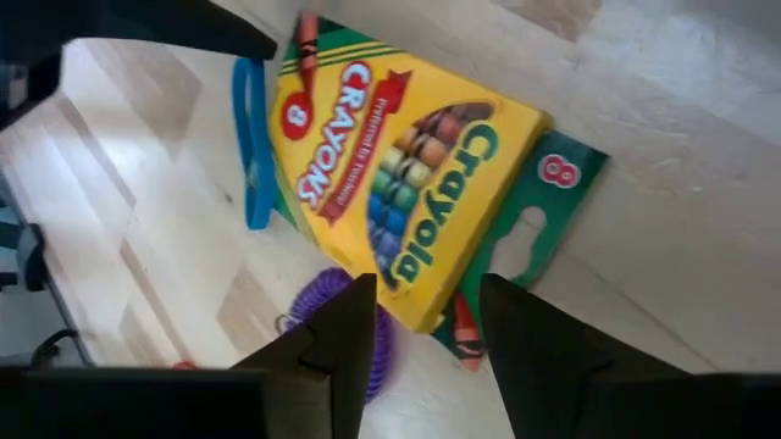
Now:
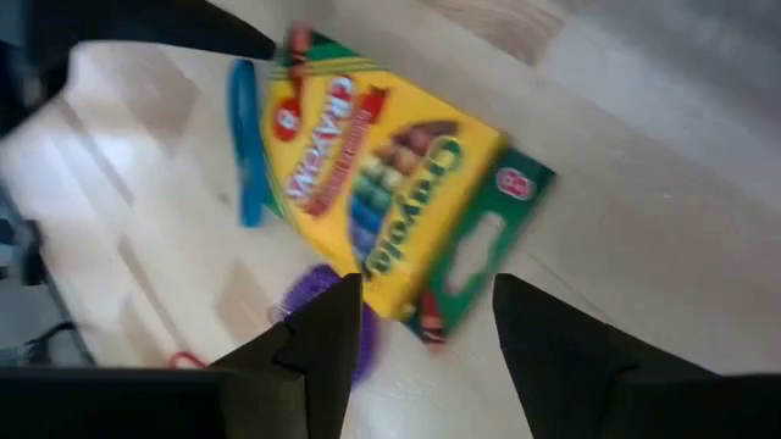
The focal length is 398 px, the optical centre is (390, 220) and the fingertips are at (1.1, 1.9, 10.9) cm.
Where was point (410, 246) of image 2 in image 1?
[440, 248]
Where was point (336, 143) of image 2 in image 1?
[351, 137]
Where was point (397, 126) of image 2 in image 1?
[420, 113]
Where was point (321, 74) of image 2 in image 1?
[333, 64]
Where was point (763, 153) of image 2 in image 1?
out of view
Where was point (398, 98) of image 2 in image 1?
[420, 81]
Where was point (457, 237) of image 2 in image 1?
[493, 235]
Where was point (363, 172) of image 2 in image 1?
[383, 167]
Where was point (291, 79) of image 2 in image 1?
[300, 72]
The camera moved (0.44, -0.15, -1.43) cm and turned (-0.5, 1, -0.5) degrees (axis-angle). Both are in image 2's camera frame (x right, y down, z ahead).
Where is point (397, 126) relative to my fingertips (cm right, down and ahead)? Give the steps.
Match in image 1: (420, 113)
Lens distortion: small
Corrected for the turn = (420, 113) rotated by (0.5, -1, 0.5) degrees = (414, 110)
Parallax in x = 414 − 397 = 17 px
Pixels from centre = 414 − 390 = 24 px
Depth = (focal length × move right − pixels from centre × move ahead) / parallax = (398 × 0.44 − 24 × (-1.43)) / 17 = (175.12 − (-34.32)) / 17 = 209.44 / 17 = 12.3 cm
Right of the camera = (x − centre x) × depth / focal length = (397 − 390) × 12.3 / 398 = 0.2 cm
Down from the camera = (y − centre y) × depth / focal length = (126 − 220) × 12.3 / 398 = -2.9 cm
From the fingertips = (right, down, depth) − fingertips = (0.2, -2.9, 12.3) − (1.1, 1.9, 10.9) = (-0.9, -4.8, 1.4) cm
Between the fingers? no
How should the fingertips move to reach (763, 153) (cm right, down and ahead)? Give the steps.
Match in image 1: out of view, so can't triangulate
Estimated depth ≈ 9.0 cm
Right of the camera = (x − centre x) × depth / focal length = (763 − 390) × 9.0 / 398 = 8.4 cm
Down from the camera = (y − centre y) × depth / focal length = (153 − 220) × 9.0 / 398 = -1.5 cm
From the fingertips = (right, down, depth) − fingertips = (8.4, -1.5, 9.0) − (1.1, 1.9, 10.9) = (7.3, -3.4, -1.9) cm
Between the fingers? no
